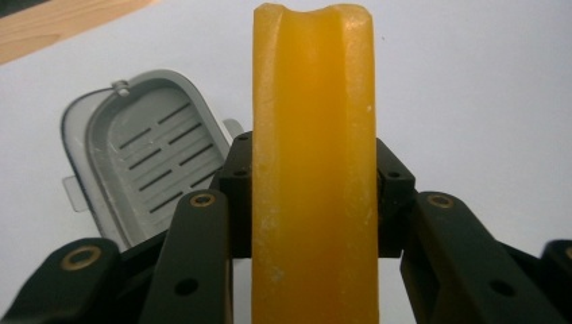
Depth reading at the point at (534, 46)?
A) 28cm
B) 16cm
A) 28cm
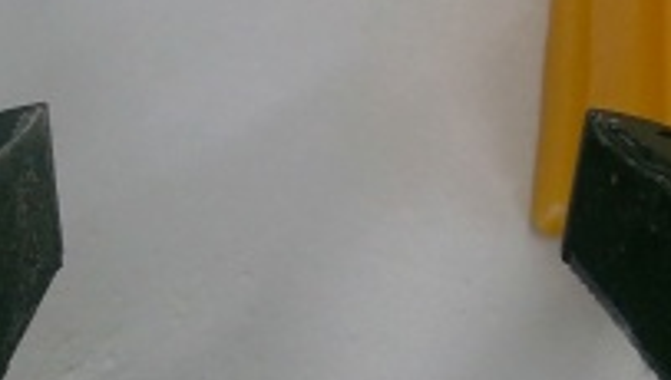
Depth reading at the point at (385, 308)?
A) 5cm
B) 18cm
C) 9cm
B) 18cm
